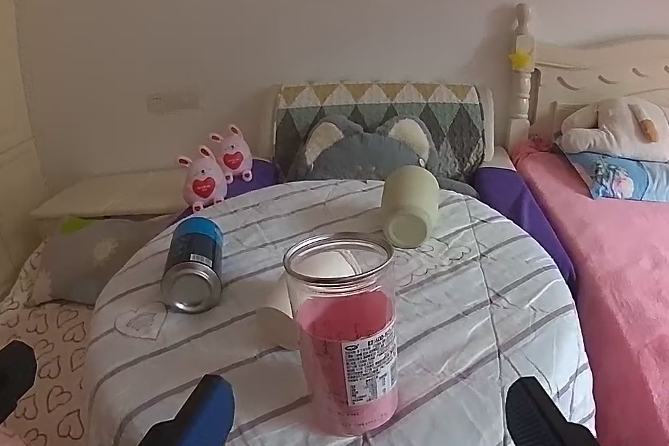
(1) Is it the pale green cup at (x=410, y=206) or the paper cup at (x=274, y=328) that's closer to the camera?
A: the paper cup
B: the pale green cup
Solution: A
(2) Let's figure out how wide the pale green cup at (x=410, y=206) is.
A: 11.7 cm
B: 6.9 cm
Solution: B
